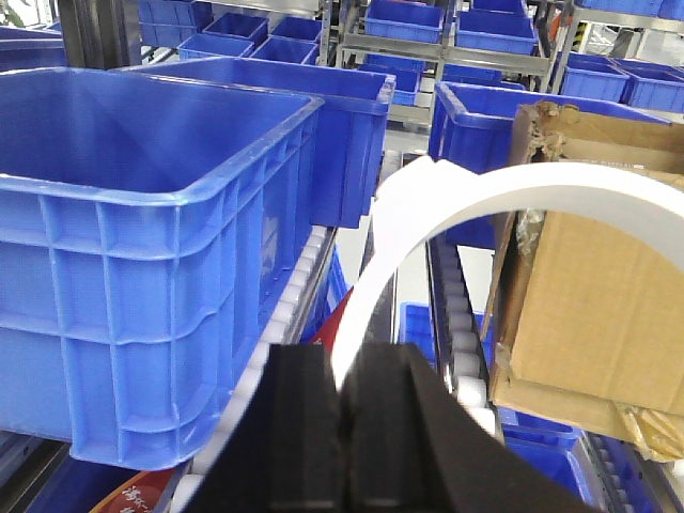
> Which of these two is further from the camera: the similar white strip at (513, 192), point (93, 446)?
point (93, 446)
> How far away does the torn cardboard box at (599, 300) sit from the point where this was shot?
34.6 cm
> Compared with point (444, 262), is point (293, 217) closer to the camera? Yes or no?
yes
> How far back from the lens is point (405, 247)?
12.3 cm
